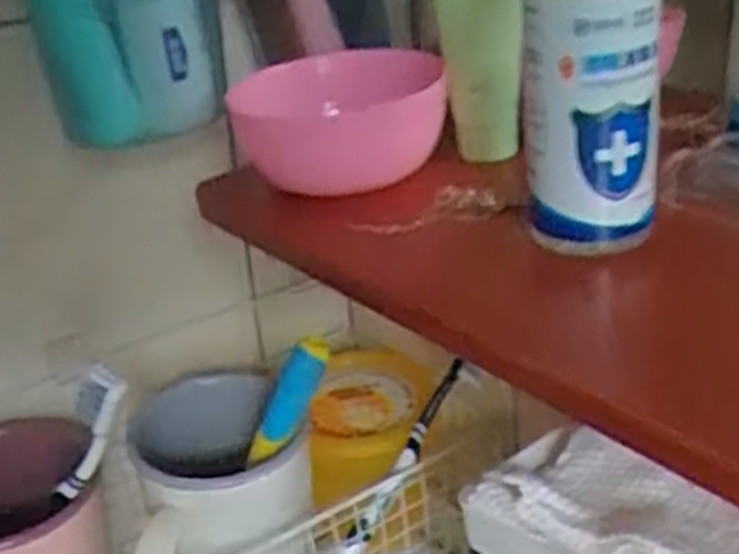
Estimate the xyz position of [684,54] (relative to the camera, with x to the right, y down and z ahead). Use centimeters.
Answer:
(13.1, -9.3, 40.8)

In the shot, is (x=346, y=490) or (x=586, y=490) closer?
(x=586, y=490)

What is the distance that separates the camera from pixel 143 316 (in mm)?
468

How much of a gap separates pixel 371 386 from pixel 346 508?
0.252 ft

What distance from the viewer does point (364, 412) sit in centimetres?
47.5

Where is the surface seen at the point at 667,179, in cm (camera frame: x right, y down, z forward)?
(9.7, -3.2, 32.0)

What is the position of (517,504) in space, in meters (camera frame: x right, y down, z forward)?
(0.053, 0.082, 0.351)

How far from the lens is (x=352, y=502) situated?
1.422 ft

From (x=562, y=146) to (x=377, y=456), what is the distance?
218mm

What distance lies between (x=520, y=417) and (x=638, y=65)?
0.755ft

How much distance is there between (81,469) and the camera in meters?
0.383

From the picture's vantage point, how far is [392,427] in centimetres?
46.0

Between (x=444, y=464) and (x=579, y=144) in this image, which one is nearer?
(x=579, y=144)

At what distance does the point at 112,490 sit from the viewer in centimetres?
50.0

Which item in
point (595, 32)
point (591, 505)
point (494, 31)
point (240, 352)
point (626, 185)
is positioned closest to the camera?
point (595, 32)

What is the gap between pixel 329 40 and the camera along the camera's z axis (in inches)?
15.27

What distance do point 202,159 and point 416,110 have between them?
0.490 feet

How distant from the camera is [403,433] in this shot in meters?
0.453

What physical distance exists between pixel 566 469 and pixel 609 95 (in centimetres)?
16.4

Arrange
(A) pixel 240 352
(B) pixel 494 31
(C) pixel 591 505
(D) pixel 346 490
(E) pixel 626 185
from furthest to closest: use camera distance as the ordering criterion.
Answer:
(A) pixel 240 352, (D) pixel 346 490, (C) pixel 591 505, (B) pixel 494 31, (E) pixel 626 185

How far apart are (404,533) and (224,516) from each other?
0.092 m

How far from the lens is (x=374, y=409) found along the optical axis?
0.476m

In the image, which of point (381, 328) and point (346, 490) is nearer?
point (346, 490)
